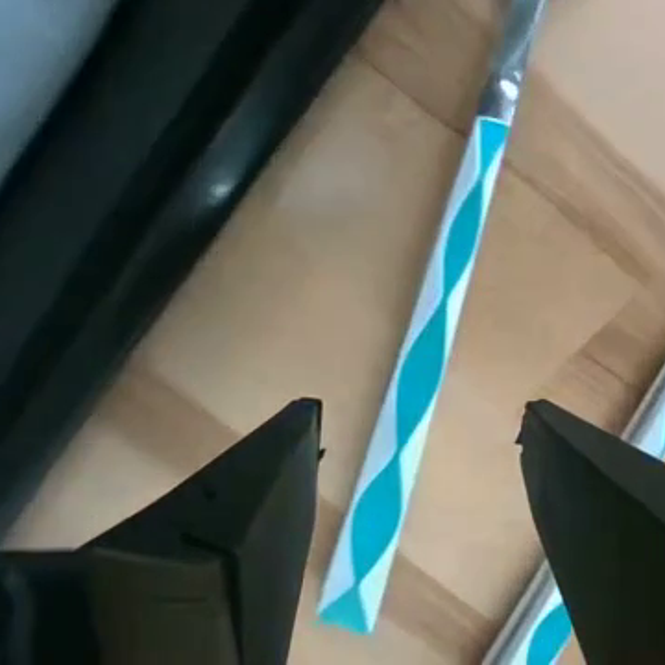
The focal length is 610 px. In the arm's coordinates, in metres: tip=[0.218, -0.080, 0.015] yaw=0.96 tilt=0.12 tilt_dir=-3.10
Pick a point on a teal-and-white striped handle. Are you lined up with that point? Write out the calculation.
Teal-and-white striped handle: at (425, 361)
Where the gripper would land: (430, 386)
Error right in the image ~ -0.001 m
Error up in the image ~ 0.007 m
Image right, in the arm's axes = (cos(yaw), sin(yaw)) = (cos(0.96), sin(0.96)) = (0.574, 0.819)
Image up, in the arm's axes = (-sin(yaw), cos(yaw)) = (-0.819, 0.574)
Move = error right * image right + error up * image up = -0.001 * (0.574, 0.819) + 0.007 * (-0.819, 0.574) = (-0.006, 0.003) m
New position = tip + move = (0.218, -0.080) + (-0.006, 0.003) = (0.212, -0.077) m
Distance to move = sqrt((-0.006)**2 + 0.003**2) = 0.007 m
Lined up (within 0.02 m)? 0.007 < 0.02, so yes
